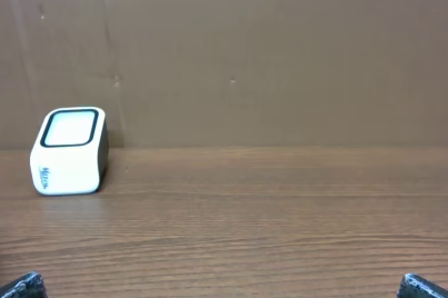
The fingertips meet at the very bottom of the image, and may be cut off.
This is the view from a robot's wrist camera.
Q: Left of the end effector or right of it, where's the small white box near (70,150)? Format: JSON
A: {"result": "left"}
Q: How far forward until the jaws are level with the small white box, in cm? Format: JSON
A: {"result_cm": 37.3}
